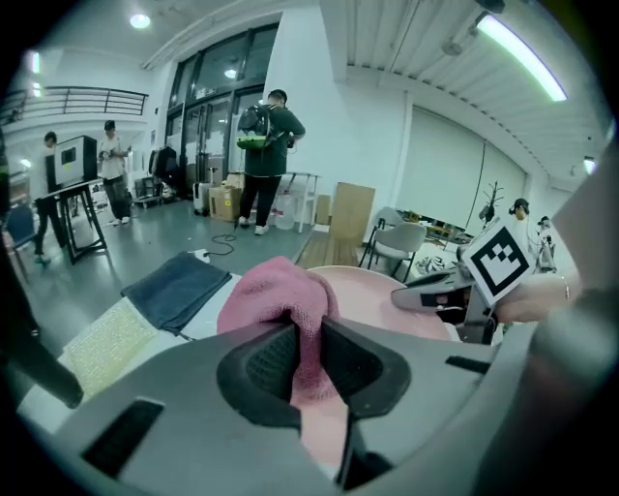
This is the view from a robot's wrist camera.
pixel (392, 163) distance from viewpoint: 1.98 m
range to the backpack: 1.03 m
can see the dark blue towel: yes
